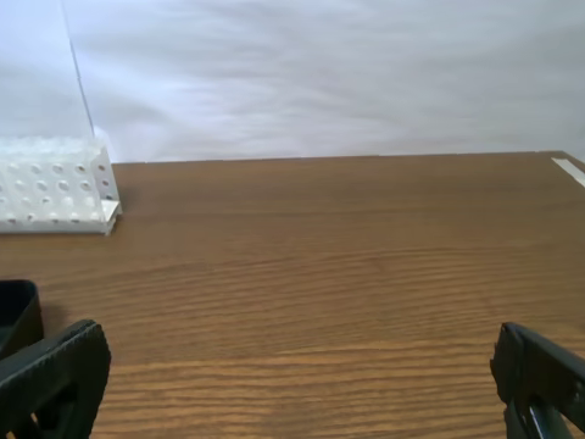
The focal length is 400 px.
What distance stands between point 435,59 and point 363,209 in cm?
26.5

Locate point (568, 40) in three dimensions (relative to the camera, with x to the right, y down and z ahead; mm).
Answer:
(417, -270, 588)

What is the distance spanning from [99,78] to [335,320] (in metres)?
0.457

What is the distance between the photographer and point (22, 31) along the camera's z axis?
1.667ft

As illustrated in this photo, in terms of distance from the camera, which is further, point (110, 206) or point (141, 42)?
point (141, 42)

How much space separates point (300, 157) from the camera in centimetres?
63.7

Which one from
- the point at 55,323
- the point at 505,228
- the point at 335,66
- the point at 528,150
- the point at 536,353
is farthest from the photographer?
the point at 528,150

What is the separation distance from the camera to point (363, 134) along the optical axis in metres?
0.632

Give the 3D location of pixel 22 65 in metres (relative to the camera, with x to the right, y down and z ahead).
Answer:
(-0.353, -0.202, 0.527)

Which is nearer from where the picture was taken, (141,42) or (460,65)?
(141,42)

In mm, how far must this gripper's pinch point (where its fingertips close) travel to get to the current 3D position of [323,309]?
261

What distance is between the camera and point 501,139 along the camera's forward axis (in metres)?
0.665

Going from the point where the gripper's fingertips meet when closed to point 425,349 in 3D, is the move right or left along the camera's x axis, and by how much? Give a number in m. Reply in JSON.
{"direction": "right", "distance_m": 0.105}

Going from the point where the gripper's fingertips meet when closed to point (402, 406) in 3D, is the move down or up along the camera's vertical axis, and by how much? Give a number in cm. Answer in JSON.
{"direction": "down", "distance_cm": 10.0}

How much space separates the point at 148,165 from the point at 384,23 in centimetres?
39.6

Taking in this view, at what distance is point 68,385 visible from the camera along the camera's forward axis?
3.21 inches

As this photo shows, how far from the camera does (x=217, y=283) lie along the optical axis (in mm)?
379

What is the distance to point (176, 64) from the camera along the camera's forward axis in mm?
547

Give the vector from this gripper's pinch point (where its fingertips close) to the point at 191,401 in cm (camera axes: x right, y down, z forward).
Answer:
(-7.2, 9.6, 17.6)

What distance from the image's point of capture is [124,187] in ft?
1.785

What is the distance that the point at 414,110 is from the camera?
620 mm

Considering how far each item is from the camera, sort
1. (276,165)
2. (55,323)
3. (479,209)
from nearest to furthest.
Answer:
1. (55,323)
2. (479,209)
3. (276,165)

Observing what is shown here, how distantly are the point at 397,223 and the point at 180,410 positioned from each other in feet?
1.040

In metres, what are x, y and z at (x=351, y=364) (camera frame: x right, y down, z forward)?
(0.045, 0.110, 0.301)

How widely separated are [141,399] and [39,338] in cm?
9.9

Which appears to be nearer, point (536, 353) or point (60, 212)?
point (536, 353)

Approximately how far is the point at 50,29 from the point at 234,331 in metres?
0.459
